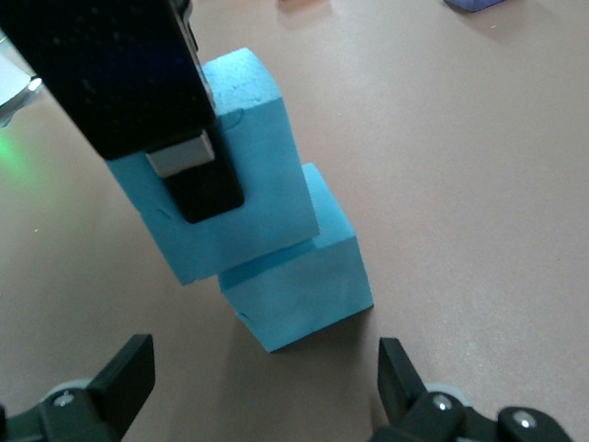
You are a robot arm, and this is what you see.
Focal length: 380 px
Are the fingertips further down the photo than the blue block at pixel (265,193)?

Yes.

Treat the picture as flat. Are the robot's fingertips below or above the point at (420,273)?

Below.

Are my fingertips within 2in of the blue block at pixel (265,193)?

No.

